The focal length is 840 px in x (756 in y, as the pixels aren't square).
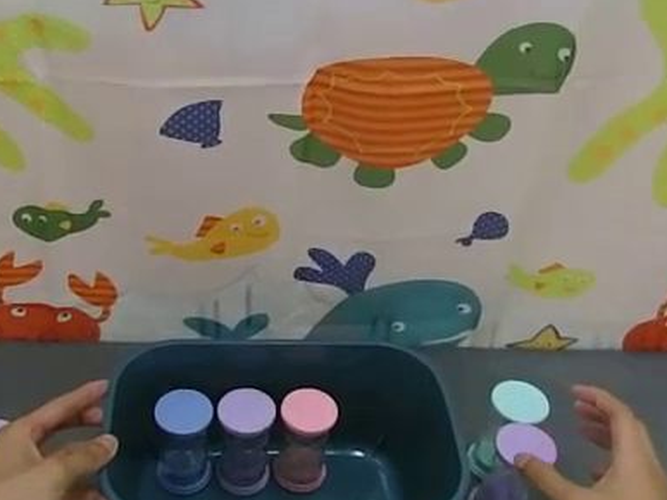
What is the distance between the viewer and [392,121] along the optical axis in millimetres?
643

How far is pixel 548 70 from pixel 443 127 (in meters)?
0.089

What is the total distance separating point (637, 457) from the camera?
569 millimetres

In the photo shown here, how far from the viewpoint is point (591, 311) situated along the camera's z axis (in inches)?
33.30

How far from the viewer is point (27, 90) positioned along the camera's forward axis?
0.607m

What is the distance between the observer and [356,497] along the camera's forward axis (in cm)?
70.9

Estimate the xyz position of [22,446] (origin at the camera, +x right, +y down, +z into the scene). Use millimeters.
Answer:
(-195, 137, 520)

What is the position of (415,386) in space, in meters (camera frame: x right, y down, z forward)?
(0.067, 0.124, 0.709)

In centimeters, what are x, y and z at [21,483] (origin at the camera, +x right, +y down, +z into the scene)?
(-18.2, 15.0, 48.4)

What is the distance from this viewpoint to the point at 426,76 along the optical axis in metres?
0.617

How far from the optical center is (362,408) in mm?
711

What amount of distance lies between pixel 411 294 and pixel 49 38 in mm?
413

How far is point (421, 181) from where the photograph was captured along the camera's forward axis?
27.26 inches

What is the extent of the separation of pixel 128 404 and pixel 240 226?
7.41 inches

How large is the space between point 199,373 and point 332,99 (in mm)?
269

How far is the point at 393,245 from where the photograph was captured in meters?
0.749
